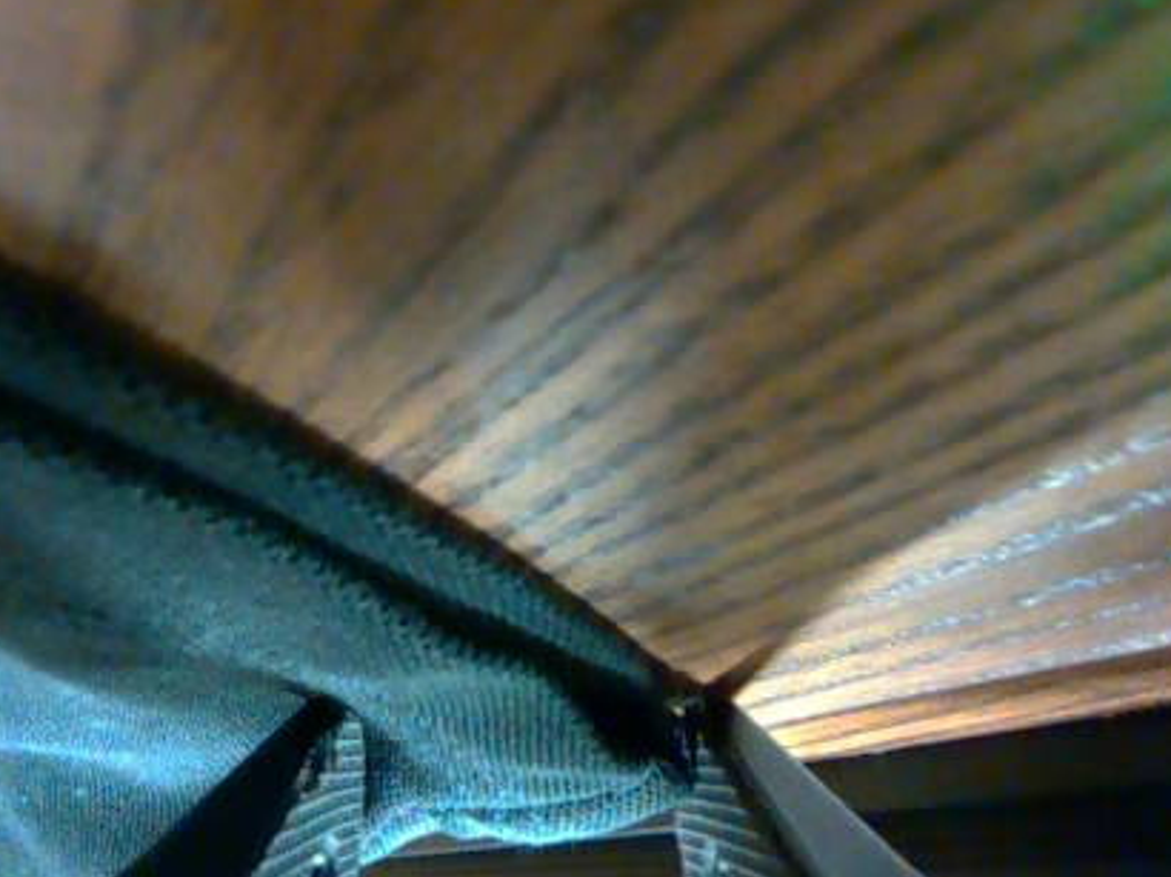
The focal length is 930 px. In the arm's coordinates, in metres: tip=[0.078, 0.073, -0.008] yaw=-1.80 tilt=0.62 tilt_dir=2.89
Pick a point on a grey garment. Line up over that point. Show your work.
Grey garment: pixel (1, 567)
Where the gripper would land: (515, 745)
Error right in the image ≈ -0.039 m
Error up in the image ≈ 0.033 m
Image right, in the arm's axes = (cos(yaw), sin(yaw)) = (cos(-1.80), sin(-1.80)) = (-0.227, -0.974)
Image up, in the arm's axes = (-sin(yaw), cos(yaw)) = (0.974, -0.227)
Move = error right * image right + error up * image up = -0.039 * (-0.227, -0.974) + 0.033 * (0.974, -0.227) = (0.041, 0.030) m
New position = tip + move = (0.078, 0.073) + (0.041, 0.030) = (0.119, 0.103) m
Distance to move = sqrt(0.041^2 + 0.030^2) = 0.051 m
Lined up already (within 0.02 m)? 0.051 >= 0.02, so no
